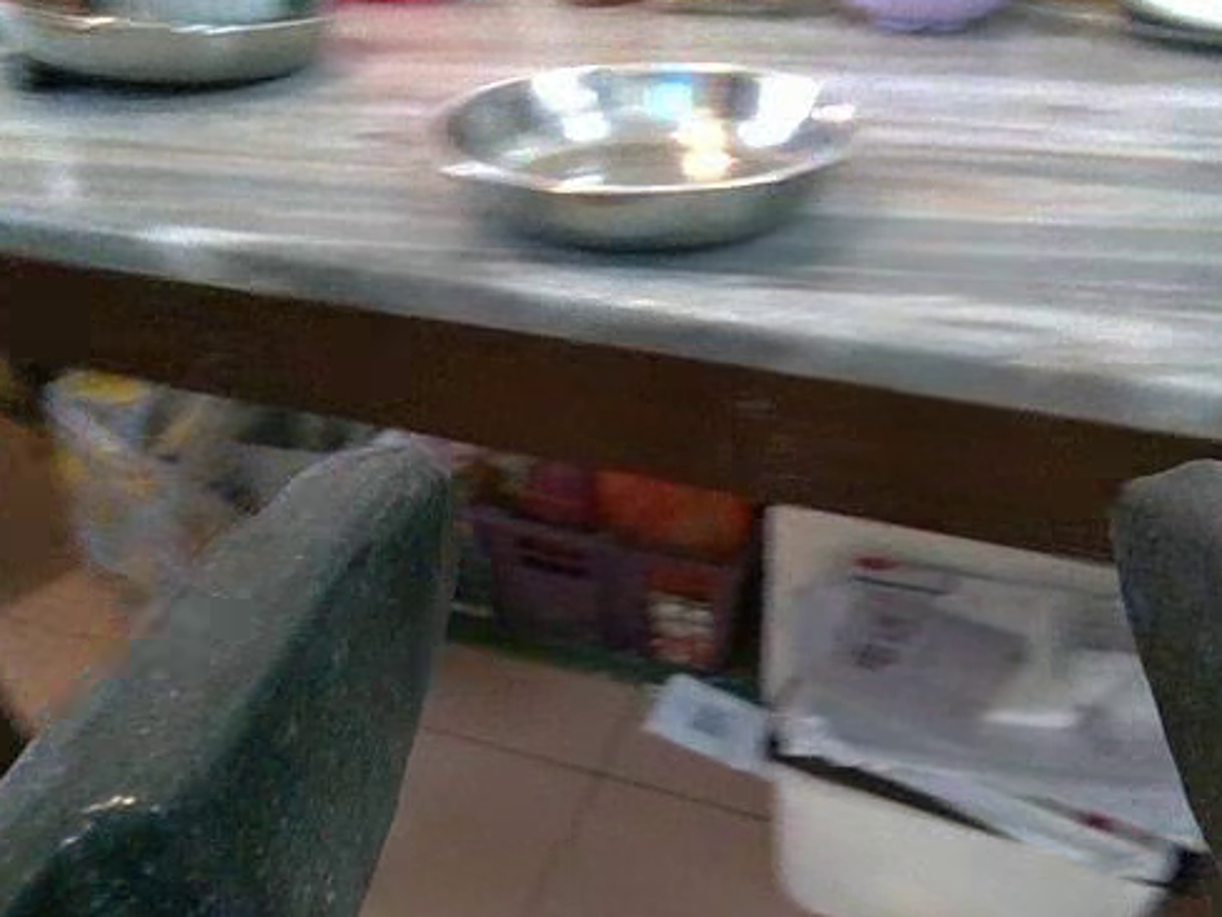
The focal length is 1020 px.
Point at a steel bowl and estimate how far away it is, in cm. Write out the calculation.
Location: (644, 144)
Edges: (441, 156), (847, 156)
Apparent size = 847 - 441 = 406 px
Real size: about 14.3 cm
Distance from the camera = focal length * real size / apparent size = 1020 * 14.3 / 406 = 35.9 cm
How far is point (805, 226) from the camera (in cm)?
36.3
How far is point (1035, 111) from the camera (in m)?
0.49
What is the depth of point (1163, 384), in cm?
28.0
